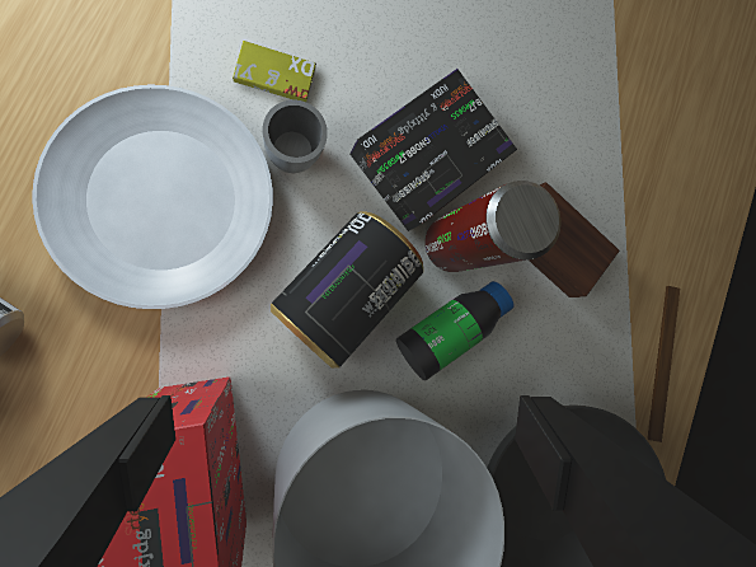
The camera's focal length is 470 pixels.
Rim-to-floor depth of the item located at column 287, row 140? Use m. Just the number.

0.046

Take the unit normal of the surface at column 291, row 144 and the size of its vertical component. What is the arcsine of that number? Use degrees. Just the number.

90

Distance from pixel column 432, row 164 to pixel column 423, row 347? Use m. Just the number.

0.154

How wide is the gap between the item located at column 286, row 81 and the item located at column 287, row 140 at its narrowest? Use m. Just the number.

0.025

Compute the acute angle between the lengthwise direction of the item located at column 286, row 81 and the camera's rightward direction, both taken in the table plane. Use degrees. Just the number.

13

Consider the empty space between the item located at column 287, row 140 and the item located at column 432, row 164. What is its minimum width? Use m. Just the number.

0.026

